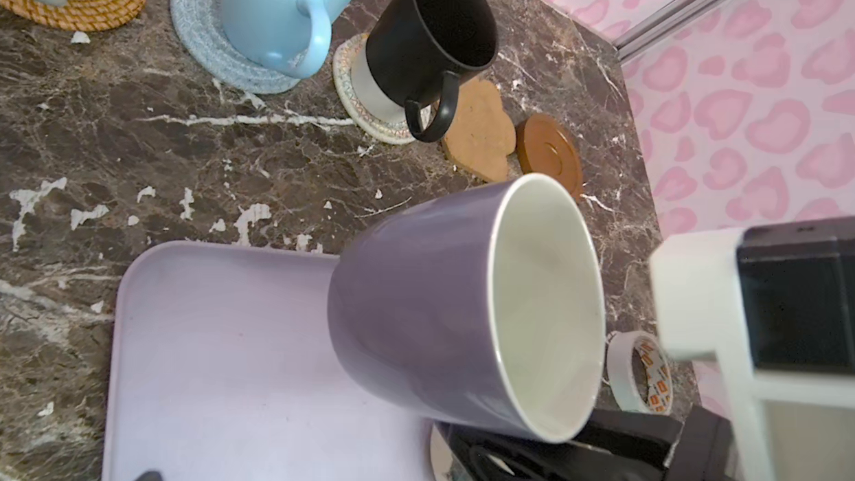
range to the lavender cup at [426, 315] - 15.4 centimetres
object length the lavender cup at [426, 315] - 11.5 centimetres
